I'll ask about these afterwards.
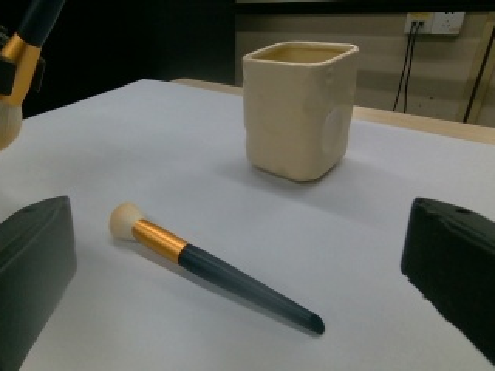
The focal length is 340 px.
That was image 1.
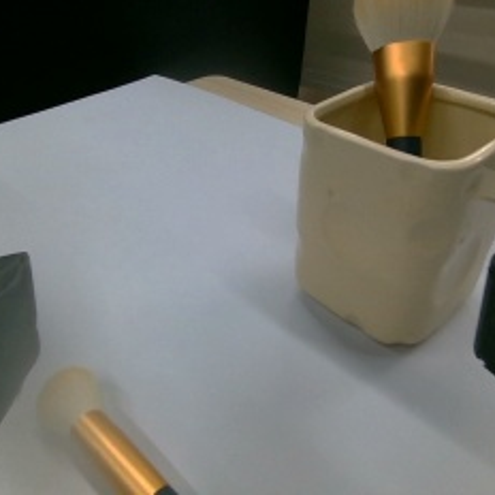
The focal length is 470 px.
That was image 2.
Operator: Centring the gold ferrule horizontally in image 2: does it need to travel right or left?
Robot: left
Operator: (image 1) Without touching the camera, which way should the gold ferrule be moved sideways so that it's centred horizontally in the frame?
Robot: right
